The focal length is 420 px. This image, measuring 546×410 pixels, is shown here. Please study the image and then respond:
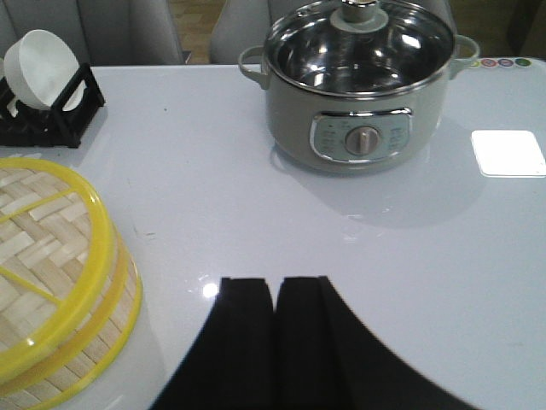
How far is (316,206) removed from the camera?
1.819ft

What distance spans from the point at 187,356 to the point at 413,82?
47.3 centimetres

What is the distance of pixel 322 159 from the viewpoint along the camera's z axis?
54.3cm

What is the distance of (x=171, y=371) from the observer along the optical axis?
424 millimetres

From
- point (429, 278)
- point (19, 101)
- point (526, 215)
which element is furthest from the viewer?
point (19, 101)

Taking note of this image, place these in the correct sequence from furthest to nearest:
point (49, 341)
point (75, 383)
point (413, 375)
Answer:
point (75, 383), point (49, 341), point (413, 375)

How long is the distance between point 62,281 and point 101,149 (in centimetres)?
36.1

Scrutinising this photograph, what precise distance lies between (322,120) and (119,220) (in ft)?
0.971

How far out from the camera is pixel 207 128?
26.69 inches

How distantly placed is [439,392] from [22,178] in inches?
16.76

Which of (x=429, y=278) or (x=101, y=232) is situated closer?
(x=101, y=232)

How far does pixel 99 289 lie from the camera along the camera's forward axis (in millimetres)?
358

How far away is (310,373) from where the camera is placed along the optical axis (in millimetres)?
79

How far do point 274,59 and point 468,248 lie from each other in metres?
0.331

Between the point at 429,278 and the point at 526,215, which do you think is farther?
the point at 526,215

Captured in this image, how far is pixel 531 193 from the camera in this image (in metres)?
0.544

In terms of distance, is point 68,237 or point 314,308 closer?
point 314,308

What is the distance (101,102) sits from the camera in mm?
730

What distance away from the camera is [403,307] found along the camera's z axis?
0.451m

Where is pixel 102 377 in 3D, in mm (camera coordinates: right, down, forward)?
(-168, 182, 425)

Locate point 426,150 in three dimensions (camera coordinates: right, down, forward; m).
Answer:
(0.226, -0.064, 0.610)

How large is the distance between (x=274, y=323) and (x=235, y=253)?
424 mm

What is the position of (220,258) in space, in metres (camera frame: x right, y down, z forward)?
(-0.061, 0.077, 0.511)
